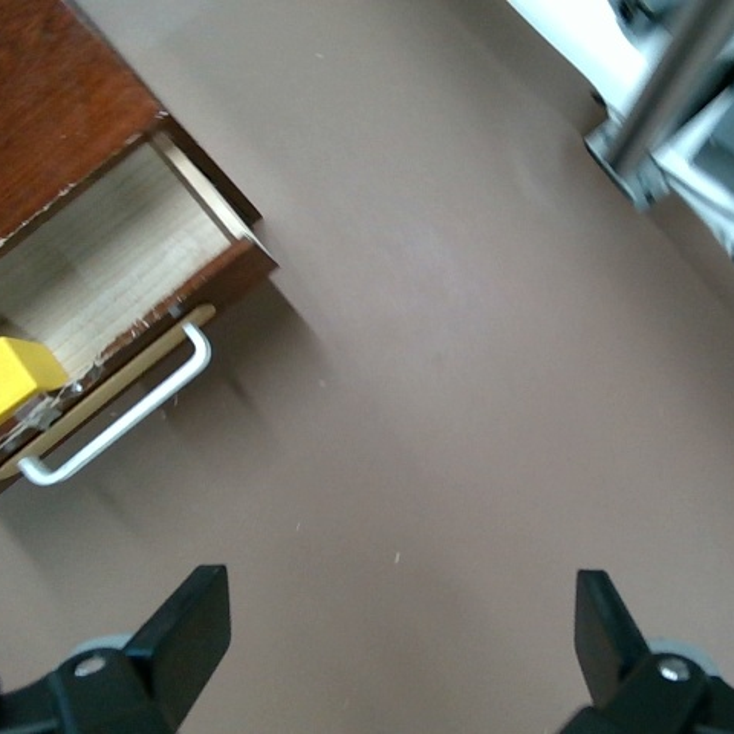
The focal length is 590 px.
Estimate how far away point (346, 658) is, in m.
0.580
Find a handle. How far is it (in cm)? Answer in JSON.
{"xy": [26, 462], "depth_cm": 45.4}
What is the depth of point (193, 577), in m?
0.140
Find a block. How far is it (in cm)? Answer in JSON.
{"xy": [9, 370], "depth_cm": 43.0}
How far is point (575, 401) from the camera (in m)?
0.601
